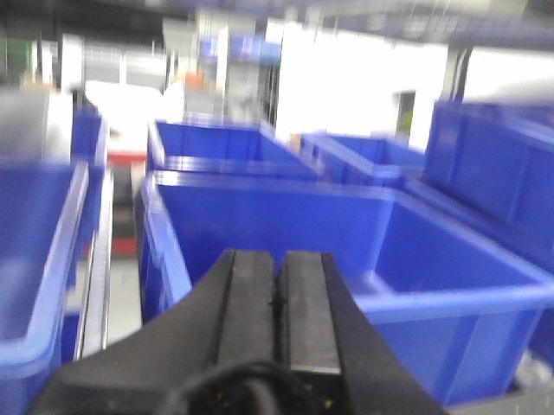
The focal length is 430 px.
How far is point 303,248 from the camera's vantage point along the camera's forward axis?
2.444ft

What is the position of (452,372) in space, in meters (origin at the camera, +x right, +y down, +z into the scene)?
(0.201, 0.201, 0.470)

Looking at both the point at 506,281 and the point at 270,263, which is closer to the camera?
the point at 270,263

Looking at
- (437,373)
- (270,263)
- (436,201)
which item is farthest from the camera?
(436,201)

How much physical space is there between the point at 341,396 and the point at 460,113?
2.814 ft

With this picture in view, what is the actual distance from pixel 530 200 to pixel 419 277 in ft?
0.676

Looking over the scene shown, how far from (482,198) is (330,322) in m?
0.762

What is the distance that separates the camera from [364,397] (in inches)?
2.56

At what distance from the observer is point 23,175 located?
63.9 cm

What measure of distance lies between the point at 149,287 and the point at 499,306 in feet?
1.272

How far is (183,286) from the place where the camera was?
363mm

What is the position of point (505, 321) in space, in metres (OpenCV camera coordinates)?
(0.261, 0.146, 0.474)

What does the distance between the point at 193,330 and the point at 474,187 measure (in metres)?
0.799

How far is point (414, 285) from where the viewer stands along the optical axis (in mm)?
713

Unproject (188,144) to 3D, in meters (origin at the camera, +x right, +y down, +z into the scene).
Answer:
(-0.216, -0.119, 1.168)

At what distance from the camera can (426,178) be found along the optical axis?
0.916 metres

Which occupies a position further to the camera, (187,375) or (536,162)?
(536,162)

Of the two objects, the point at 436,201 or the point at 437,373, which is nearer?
the point at 437,373

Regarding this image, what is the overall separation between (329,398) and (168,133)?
43.97 inches

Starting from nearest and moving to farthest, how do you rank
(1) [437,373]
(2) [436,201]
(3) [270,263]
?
(3) [270,263] < (1) [437,373] < (2) [436,201]

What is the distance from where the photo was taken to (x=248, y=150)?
1.269m

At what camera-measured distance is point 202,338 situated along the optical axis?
0.078 meters

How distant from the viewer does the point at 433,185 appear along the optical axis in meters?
0.890
